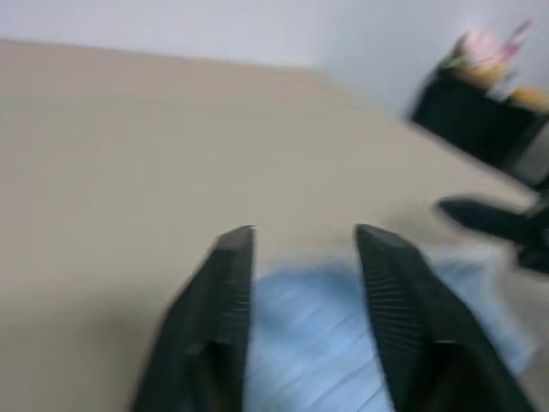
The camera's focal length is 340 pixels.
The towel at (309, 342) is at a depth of 18.7 cm.
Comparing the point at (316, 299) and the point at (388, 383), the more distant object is the point at (316, 299).
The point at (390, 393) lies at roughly 7.3 cm from the camera.
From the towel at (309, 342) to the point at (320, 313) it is 2.3 cm.
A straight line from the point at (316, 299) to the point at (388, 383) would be 13.9 cm long.
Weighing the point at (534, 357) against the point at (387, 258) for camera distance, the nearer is the point at (387, 258).
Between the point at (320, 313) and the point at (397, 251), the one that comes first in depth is the point at (397, 251).
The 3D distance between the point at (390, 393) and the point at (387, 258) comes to 2.9 cm.
